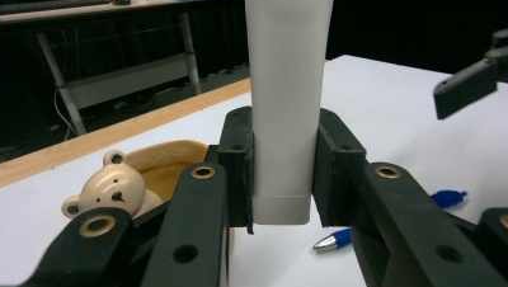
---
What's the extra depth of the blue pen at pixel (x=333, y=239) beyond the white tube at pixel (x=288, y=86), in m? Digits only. 0.115
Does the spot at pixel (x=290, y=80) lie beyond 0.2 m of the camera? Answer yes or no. No
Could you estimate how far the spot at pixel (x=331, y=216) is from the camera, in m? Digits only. 0.085
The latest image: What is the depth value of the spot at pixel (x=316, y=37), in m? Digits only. 0.079
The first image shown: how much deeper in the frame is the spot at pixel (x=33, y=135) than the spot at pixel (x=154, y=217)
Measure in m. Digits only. 1.450
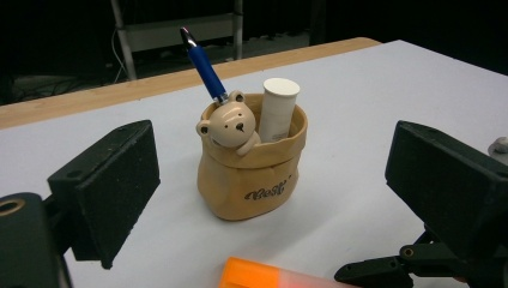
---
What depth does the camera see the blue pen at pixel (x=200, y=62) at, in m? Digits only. 0.186
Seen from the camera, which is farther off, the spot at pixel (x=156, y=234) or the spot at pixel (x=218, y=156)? spot at pixel (x=156, y=234)
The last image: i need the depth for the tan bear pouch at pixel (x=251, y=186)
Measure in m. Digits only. 0.185
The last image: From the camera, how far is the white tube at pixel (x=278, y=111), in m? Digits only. 0.188
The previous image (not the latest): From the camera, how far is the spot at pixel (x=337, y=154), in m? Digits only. 0.078
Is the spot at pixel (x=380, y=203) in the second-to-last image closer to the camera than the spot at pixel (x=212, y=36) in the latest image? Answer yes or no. Yes
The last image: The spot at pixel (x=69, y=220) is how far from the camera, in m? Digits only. 0.060
